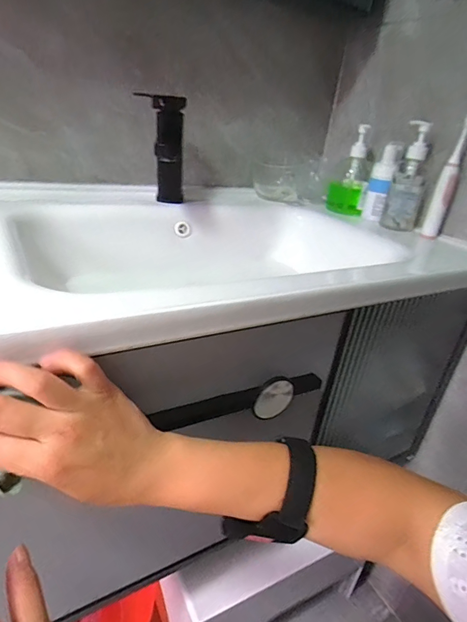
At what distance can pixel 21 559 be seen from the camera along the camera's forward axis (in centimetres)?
27.8

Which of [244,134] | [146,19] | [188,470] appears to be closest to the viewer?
[188,470]

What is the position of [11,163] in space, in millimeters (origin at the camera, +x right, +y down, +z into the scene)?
(-352, -234, 610)

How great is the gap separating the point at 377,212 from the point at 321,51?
0.35 metres

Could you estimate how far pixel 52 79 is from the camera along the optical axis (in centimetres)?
59.4

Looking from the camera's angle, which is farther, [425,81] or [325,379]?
[425,81]

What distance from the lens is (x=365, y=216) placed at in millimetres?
751

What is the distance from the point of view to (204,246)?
69.3cm

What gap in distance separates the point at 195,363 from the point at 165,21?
21.99 inches

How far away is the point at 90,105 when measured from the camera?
2.078 feet

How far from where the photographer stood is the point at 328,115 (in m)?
0.84

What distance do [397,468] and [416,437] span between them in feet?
1.53

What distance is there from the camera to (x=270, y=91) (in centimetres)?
77.0

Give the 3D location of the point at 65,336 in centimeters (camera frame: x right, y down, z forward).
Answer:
(-12.2, 1.9, 28.1)

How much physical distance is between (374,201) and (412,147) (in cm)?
11.0

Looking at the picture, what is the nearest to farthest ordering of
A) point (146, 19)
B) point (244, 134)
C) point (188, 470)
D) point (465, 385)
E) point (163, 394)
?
point (188, 470)
point (163, 394)
point (146, 19)
point (465, 385)
point (244, 134)

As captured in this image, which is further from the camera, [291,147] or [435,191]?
[291,147]

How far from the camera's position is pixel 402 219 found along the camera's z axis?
68.3 cm

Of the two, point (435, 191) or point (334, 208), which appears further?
point (334, 208)

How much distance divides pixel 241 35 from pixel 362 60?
0.25 meters

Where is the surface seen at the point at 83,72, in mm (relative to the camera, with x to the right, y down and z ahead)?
(-238, -379, 611)

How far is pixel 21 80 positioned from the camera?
57.6 cm

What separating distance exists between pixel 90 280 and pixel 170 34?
0.43 meters
